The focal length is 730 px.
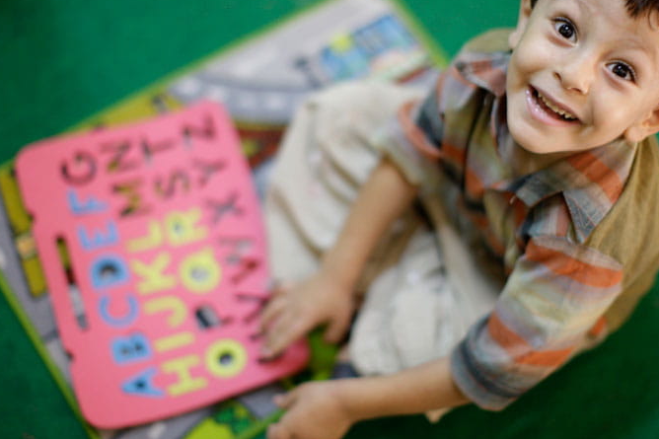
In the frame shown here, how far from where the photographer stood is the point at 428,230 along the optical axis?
0.91 metres

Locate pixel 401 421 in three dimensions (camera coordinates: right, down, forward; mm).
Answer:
(88, 248, 904)

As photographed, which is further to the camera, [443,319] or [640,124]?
[443,319]

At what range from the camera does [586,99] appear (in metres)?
0.56

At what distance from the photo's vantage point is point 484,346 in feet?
2.31

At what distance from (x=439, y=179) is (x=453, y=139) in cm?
10

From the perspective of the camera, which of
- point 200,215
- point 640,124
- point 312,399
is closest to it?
point 640,124

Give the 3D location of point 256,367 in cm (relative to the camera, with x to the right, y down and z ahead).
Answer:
(-9, 18, 90)

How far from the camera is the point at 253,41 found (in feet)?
3.55

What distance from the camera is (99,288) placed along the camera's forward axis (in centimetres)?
93

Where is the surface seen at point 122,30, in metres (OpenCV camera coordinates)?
(-0.31, -0.29, 1.10)

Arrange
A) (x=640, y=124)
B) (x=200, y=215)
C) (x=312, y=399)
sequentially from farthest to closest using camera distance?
(x=200, y=215) → (x=312, y=399) → (x=640, y=124)

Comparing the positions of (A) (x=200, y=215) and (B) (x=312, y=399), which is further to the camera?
(A) (x=200, y=215)

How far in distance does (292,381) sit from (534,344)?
351 millimetres

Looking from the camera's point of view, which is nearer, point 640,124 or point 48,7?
point 640,124

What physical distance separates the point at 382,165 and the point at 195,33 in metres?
0.43

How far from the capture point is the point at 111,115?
1.04 meters

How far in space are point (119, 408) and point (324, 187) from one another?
1.20 ft

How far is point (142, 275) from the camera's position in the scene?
0.94 metres

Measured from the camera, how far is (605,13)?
53 centimetres

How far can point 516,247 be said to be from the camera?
2.32 ft

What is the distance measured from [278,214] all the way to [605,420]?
490 millimetres

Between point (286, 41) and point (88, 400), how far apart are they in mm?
565
